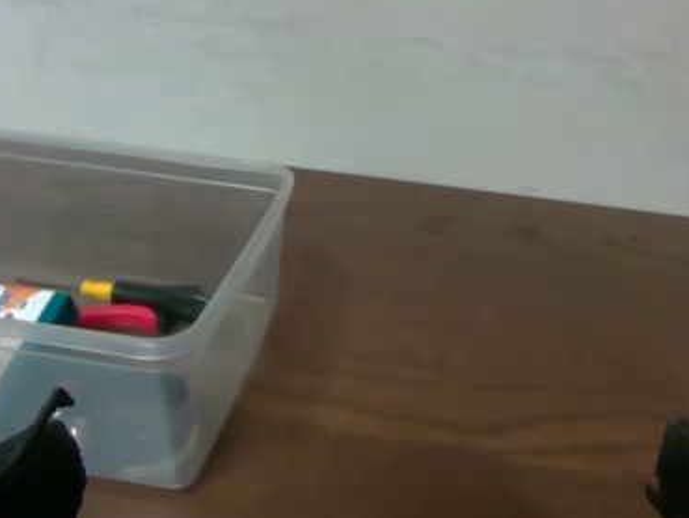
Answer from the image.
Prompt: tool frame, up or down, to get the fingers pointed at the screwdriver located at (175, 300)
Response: down

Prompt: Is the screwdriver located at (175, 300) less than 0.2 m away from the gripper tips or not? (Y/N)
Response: N

